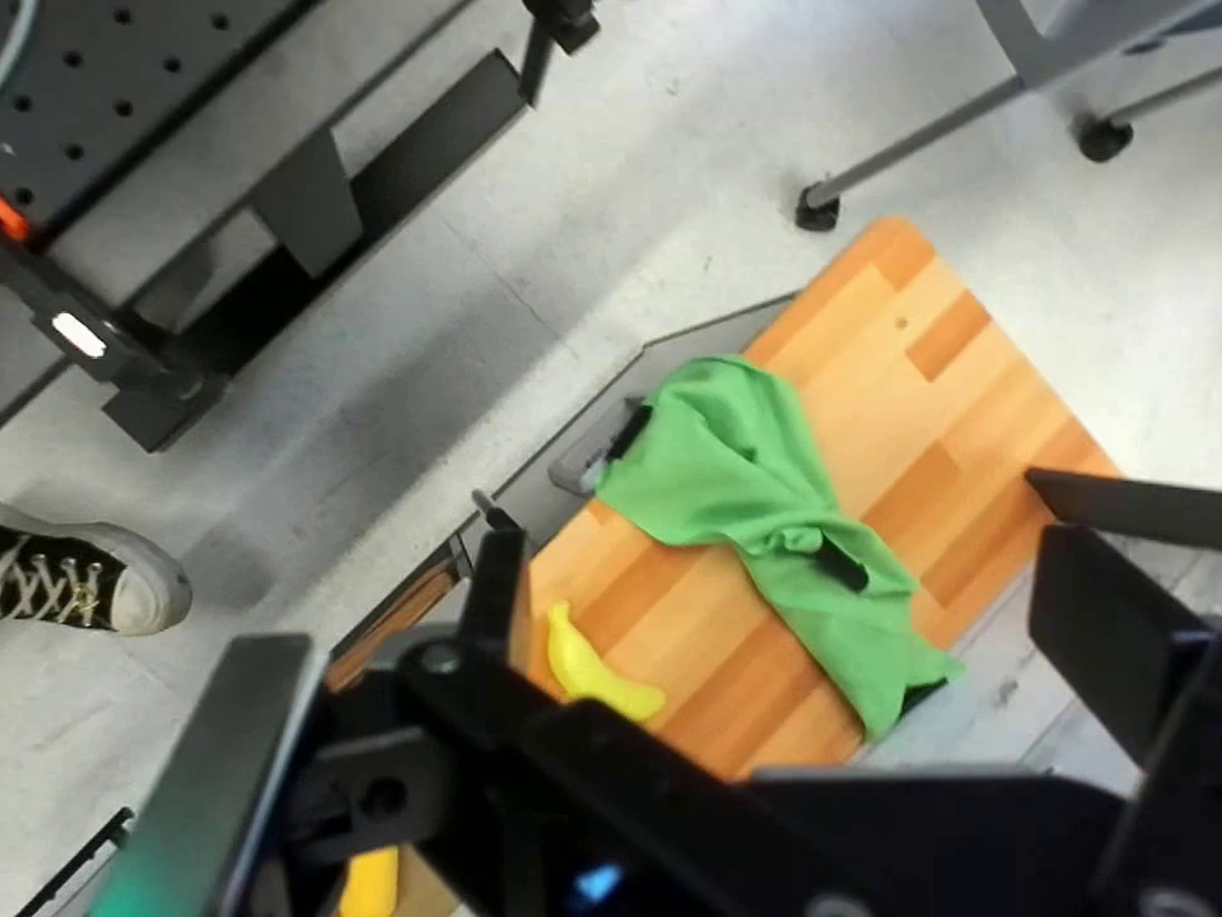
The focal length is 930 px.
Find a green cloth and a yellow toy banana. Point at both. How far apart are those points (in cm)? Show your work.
Green cloth: at (716, 479), depth ≈ 56.4 cm
Yellow toy banana: at (586, 676), depth ≈ 56.2 cm
Offset in the image plane ≈ 14.2 cm
Depth offset = 56.4 - 56.2 = 0.2 cm
Distance = √(offset in the image plane² + depth offset²) = √(14.2² + 0.2²) = 14.2 cm
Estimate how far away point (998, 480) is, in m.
0.626
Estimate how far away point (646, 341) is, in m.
1.170
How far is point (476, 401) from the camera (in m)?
1.131
